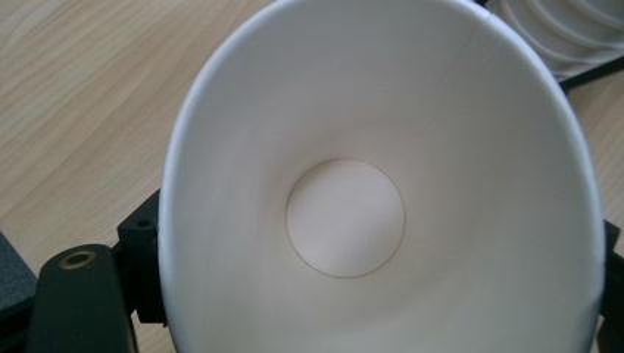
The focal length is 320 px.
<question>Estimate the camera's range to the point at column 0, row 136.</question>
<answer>roughly 8.2 in</answer>
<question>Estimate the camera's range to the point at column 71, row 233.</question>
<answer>roughly 7.9 in</answer>
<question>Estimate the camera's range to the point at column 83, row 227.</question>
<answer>roughly 8.0 in</answer>
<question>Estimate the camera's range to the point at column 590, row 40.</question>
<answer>roughly 5.9 in</answer>
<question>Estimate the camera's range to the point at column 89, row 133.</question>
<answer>roughly 8.4 in</answer>
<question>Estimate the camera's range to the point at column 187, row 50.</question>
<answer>roughly 8.9 in</answer>
